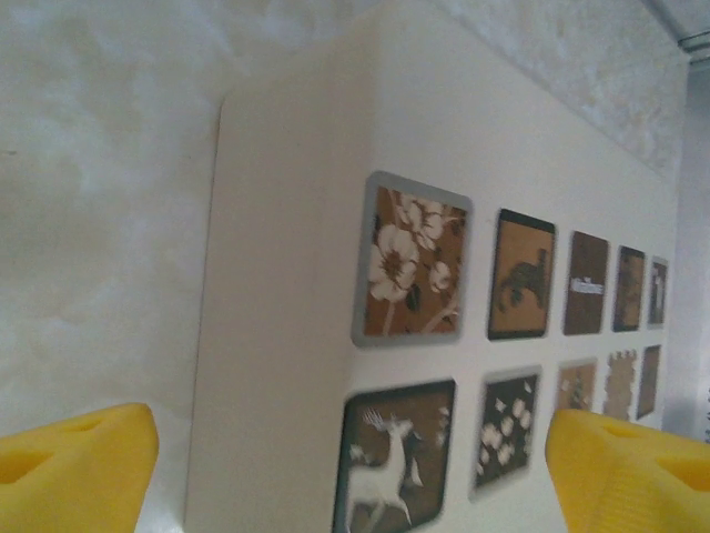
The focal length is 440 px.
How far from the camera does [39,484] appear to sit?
0.06 m

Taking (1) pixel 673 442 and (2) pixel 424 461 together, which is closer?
(1) pixel 673 442

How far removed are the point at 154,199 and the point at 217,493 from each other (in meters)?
0.10

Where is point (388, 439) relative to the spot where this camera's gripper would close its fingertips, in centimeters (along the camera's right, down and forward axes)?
(0.9, 0.5, 0.8)

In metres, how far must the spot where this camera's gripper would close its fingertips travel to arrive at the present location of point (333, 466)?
0.009

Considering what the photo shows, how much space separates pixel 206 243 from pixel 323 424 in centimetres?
8.8

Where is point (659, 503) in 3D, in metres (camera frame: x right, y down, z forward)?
(0.045, 0.033, 0.062)

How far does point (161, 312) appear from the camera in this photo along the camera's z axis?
14.9 cm

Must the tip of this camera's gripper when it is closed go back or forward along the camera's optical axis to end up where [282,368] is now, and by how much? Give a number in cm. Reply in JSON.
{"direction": "forward", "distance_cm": 1.8}

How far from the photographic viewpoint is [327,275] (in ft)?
0.33

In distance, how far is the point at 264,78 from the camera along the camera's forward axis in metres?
0.13

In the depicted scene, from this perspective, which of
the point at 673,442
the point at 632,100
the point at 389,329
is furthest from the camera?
the point at 632,100

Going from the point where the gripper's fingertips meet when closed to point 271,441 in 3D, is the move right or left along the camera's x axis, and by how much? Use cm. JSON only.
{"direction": "left", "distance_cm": 2.1}

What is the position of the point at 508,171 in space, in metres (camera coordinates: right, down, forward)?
(0.047, -0.029, 0.127)

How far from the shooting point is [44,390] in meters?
0.13

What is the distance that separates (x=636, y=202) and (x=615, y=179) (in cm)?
3.1

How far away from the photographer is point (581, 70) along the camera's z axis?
35.4 centimetres

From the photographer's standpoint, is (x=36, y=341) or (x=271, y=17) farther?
(x=271, y=17)

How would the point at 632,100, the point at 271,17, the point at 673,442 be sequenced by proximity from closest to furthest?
the point at 673,442 → the point at 271,17 → the point at 632,100

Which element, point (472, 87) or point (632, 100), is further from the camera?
point (632, 100)

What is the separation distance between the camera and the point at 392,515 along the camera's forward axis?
10.5cm

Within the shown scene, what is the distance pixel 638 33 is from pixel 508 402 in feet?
1.55

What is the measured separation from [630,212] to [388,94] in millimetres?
159

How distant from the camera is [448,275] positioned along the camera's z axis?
11.2 cm

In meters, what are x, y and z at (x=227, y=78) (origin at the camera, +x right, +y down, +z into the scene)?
(-0.044, -0.070, 0.159)

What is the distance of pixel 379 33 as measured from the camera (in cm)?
9.2
